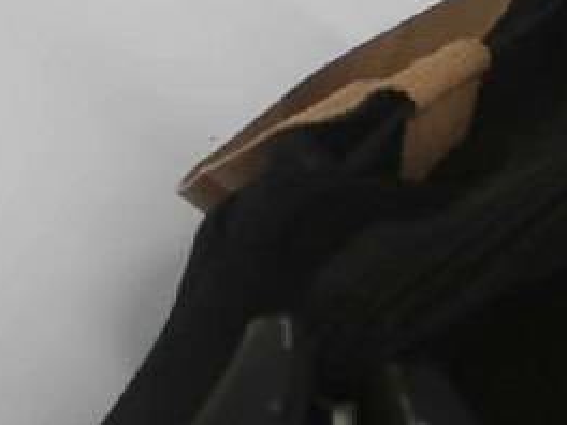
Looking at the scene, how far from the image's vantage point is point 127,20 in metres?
0.47

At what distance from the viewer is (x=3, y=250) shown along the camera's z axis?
39.3cm

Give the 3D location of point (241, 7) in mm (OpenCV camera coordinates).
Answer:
(-20, -96, 490)

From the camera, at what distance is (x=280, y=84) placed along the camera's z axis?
1.528 feet

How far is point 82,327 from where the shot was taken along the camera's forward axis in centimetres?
38.3

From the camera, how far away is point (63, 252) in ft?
1.30

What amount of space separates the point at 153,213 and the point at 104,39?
9.4cm

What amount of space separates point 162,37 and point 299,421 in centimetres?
39.0

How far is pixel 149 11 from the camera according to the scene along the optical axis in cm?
47.8

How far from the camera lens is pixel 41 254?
39.6 cm

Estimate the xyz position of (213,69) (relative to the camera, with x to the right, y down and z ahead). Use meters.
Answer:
(-0.031, -0.063, 0.464)

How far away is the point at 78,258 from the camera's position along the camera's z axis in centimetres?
39.8

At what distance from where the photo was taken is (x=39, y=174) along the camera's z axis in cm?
41.5

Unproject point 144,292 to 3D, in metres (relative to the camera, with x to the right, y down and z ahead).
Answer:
(-0.051, 0.029, 0.395)
